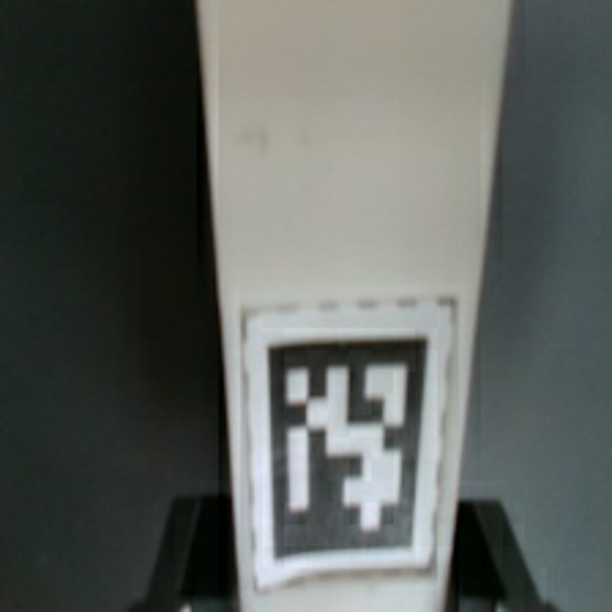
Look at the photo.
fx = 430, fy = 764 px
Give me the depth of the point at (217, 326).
4.7 in
